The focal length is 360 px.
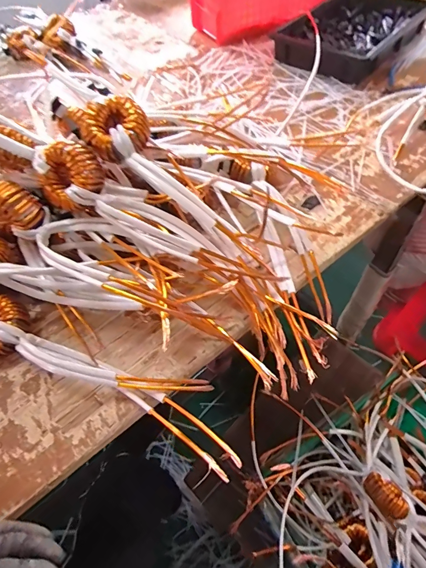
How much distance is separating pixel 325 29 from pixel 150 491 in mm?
1109

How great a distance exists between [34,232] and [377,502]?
689mm

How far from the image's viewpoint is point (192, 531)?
2.971 feet

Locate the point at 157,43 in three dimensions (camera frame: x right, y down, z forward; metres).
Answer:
(-0.145, -0.625, 0.937)

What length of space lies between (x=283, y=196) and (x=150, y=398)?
0.366m

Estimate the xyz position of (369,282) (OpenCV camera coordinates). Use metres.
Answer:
(0.362, -0.003, 0.837)

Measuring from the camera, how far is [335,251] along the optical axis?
0.508 metres

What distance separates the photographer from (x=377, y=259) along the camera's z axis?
0.776m

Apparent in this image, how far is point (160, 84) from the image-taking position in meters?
0.803

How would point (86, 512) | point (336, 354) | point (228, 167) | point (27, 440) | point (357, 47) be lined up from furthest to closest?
point (336, 354) > point (357, 47) > point (86, 512) > point (228, 167) > point (27, 440)

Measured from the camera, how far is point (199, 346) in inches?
17.21

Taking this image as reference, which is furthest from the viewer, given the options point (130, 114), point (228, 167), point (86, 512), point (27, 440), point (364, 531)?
point (86, 512)

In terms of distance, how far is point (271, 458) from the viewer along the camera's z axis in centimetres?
66.9

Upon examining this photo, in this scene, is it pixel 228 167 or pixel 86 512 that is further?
pixel 86 512

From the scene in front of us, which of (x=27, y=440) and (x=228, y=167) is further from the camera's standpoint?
(x=228, y=167)

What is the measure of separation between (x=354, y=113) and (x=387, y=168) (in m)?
0.173

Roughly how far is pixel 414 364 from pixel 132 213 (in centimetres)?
66.6

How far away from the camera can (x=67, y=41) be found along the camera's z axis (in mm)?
861

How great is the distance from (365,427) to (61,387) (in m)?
0.589

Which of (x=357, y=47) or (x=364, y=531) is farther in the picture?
(x=357, y=47)

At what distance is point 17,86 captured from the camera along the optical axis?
0.865 metres

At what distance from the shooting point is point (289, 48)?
2.592 ft

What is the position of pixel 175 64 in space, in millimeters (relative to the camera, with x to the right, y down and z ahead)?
(-88, -514, 846)
